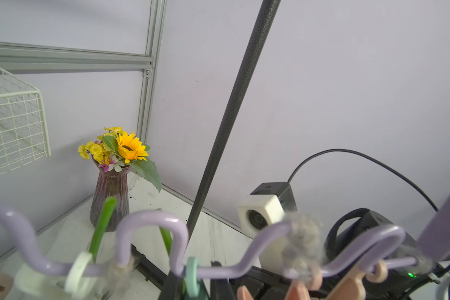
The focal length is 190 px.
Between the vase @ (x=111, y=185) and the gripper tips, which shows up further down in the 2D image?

The gripper tips.

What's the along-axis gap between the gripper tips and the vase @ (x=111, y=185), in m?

0.338 m.

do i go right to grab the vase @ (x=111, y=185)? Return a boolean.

False

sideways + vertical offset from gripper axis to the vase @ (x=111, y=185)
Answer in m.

Left 0.215 m / down 0.165 m.

